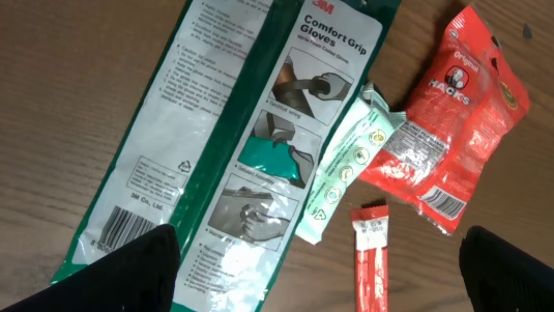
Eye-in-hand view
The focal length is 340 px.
How far apart sideways are the gripper tips and the red snack bag located at (467, 104), and in what direction?

Right: 11.8 centimetres

Is the separation between the green glove pack located at (286, 18) and the tool tip below 7 centimetres? Write 1 for yes and 0 for no.

0

In gripper-forward terms, how far away is the red snack bag located at (467, 104) from the tips?

17.2 centimetres

